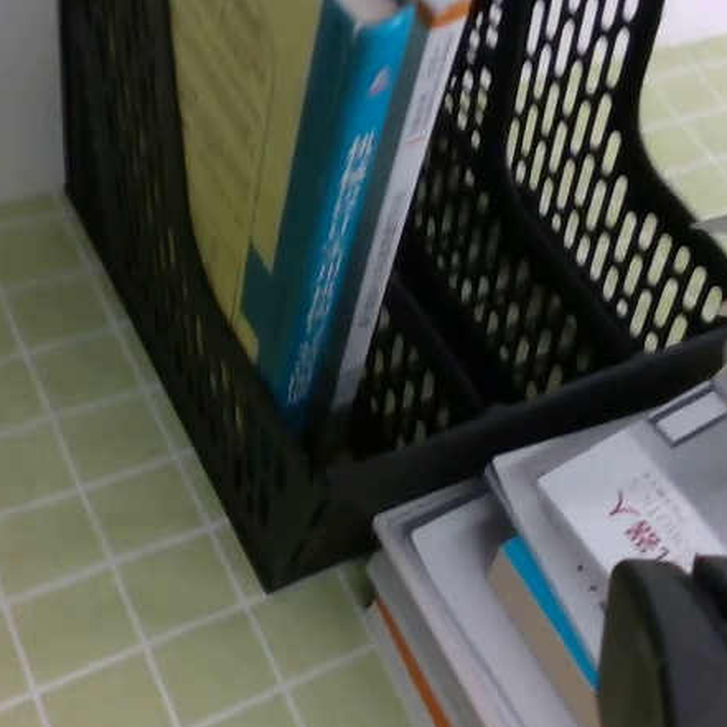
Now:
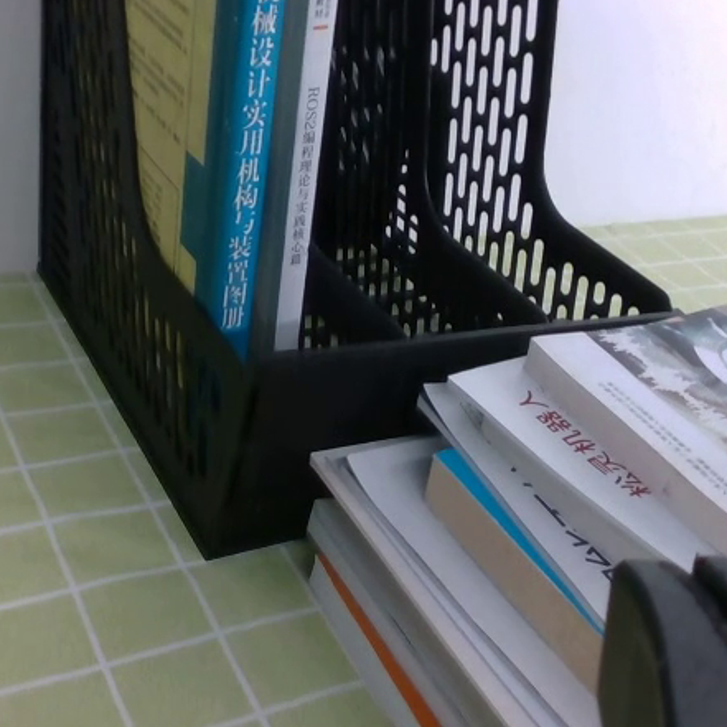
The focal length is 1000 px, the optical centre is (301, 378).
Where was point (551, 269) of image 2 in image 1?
[632, 215]
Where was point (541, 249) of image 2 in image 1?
[623, 190]
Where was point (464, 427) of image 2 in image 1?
[532, 513]
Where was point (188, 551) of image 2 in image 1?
[249, 582]
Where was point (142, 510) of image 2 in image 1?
[202, 535]
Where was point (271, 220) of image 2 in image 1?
[342, 318]
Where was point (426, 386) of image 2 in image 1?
[496, 461]
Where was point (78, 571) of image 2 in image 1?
[147, 622]
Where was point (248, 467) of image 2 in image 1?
[312, 540]
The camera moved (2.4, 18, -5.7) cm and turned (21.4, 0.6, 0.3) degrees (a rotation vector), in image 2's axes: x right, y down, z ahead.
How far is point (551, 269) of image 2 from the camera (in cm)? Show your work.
Match in image 1: (632, 215)
Lens distortion: small
With the camera's turn undone = (632, 215) rotated by (-21.4, -0.6, -0.3) degrees = (623, 591)
Disparity in y = 591 − 269 = 322 px
Pixels from centre = 591 − 378 = 213 px
Depth = (focal length × move down − pixels from centre × move ahead) ÷ disparity = (1000 × 18 − 213 × (-5.7)) ÷ 322 = (18000 − (-1214.1)) ÷ 322 = 19214.1 ÷ 322 = 59.7 cm
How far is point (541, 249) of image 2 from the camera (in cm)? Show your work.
Match in image 1: (623, 190)
Lens distortion: small
With the camera's turn undone = (623, 190) rotated by (-21.4, -0.6, -0.3) degrees = (611, 566)
Disparity in y = 566 − 249 = 317 px
Pixels from centre = 566 − 378 = 188 px
Depth = (focal length × move down − pixels from centre × move ahead) ÷ disparity = (1000 × 18 − 188 × (-5.7)) ÷ 317 = (18000 − (-1071.6)) ÷ 317 = 19071.6 ÷ 317 = 60.2 cm
